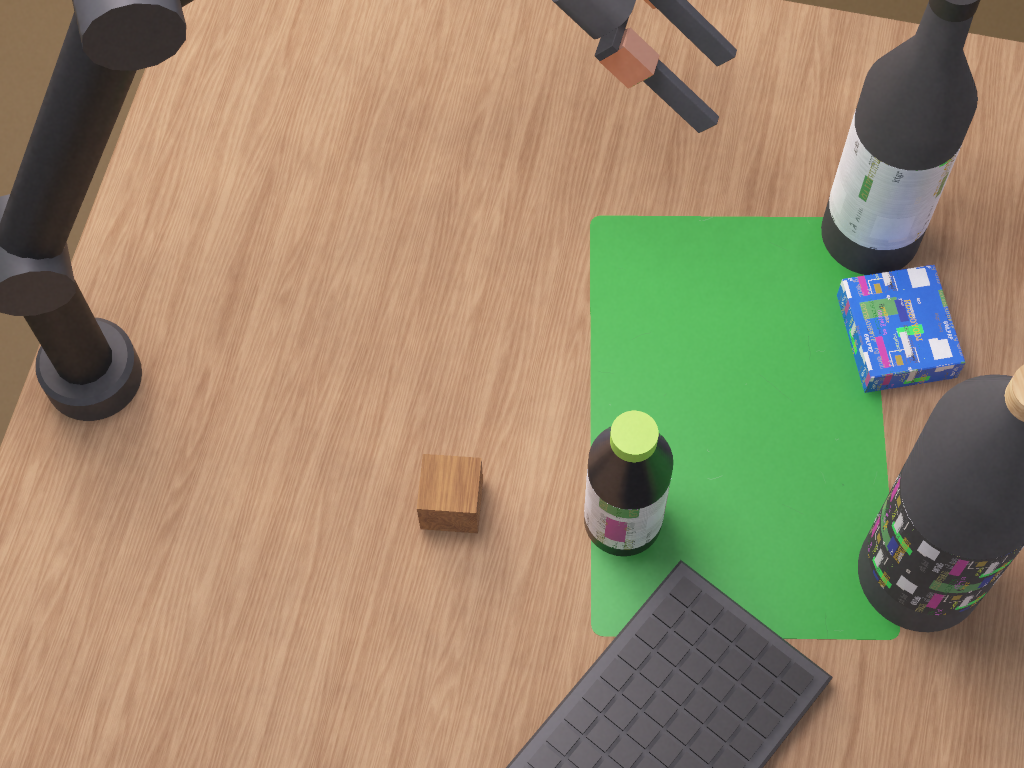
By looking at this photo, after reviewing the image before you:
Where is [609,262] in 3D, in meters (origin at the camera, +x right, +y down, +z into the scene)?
(0.074, -0.093, 1.295)

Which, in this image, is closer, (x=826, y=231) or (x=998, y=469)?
(x=998, y=469)

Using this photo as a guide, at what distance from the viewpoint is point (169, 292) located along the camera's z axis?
1.29 metres

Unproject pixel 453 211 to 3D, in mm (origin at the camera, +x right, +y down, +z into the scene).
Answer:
(-45, -134, 1316)

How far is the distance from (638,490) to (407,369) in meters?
0.25

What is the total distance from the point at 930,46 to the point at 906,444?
30.5 centimetres

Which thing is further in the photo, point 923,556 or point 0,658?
point 0,658

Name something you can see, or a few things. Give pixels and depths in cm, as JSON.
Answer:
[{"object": "cube", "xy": [450, 493], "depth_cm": 117.4}]

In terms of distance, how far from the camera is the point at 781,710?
3.713ft

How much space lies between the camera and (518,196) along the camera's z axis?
1321 millimetres

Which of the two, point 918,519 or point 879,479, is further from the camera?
point 879,479

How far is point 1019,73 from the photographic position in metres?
1.36

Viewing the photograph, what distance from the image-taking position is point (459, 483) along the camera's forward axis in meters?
1.18

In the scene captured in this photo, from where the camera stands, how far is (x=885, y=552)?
110.7 centimetres

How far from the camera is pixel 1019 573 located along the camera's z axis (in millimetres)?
1188

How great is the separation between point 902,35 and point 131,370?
671mm

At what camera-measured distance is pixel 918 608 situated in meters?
1.13

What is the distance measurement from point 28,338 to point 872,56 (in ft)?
4.50
